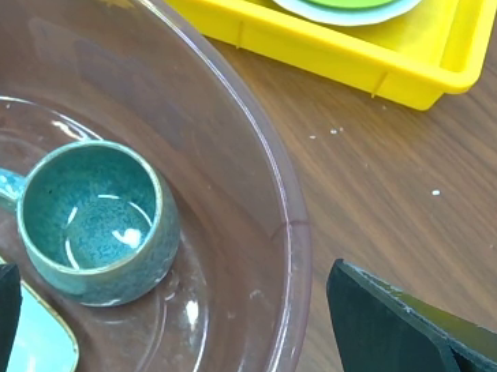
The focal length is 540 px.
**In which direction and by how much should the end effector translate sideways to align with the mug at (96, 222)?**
Left: 5.9 cm.

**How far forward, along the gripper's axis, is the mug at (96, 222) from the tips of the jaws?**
16.7 cm.

